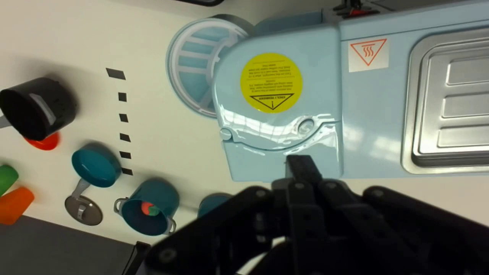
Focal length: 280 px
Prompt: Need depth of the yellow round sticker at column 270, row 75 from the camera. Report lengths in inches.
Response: 11.1 in

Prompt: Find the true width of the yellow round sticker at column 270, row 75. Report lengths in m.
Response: 0.063 m

